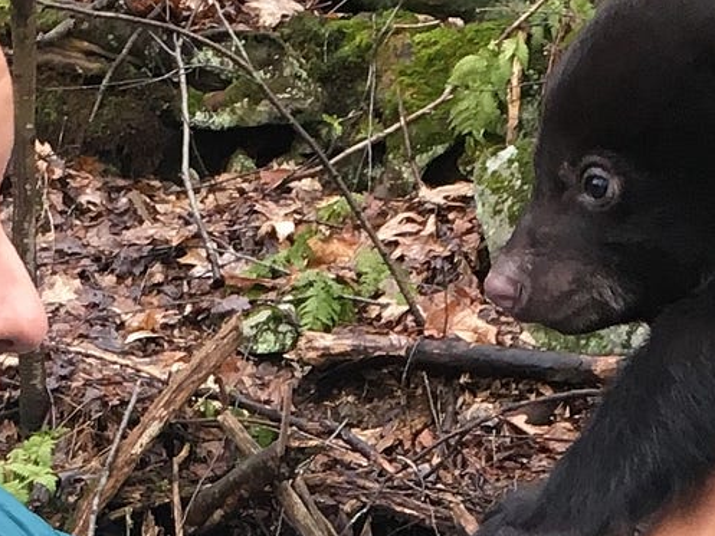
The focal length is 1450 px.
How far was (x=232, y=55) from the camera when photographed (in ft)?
19.3

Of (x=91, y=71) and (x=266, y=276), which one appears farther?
(x=91, y=71)

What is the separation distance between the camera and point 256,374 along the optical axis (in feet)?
15.8

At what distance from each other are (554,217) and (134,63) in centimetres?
524

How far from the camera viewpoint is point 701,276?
269 centimetres

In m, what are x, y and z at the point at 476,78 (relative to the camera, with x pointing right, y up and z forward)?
(0.48, 0.77, 5.93)

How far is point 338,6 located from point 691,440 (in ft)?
18.7

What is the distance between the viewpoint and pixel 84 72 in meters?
7.54

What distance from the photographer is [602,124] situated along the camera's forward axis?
8.93 ft

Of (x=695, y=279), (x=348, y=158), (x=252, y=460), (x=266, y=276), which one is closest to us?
(x=695, y=279)

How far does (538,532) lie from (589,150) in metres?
0.72

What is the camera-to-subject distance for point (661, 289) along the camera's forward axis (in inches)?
109

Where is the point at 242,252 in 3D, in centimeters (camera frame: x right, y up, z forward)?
(-51, 7, 636)

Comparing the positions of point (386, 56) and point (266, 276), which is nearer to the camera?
point (266, 276)

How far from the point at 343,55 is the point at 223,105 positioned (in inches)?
26.1

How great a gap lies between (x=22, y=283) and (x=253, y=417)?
109 inches

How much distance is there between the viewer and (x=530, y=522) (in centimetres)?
257

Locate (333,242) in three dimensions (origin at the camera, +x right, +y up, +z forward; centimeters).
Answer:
(-11, 11, 618)

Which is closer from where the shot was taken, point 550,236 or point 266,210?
point 550,236

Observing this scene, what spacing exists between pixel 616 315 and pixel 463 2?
4897 millimetres

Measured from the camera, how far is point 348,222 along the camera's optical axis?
6381 millimetres

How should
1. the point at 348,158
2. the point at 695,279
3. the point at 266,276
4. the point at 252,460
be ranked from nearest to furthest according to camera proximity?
the point at 695,279 < the point at 252,460 < the point at 266,276 < the point at 348,158

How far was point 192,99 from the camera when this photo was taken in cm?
748
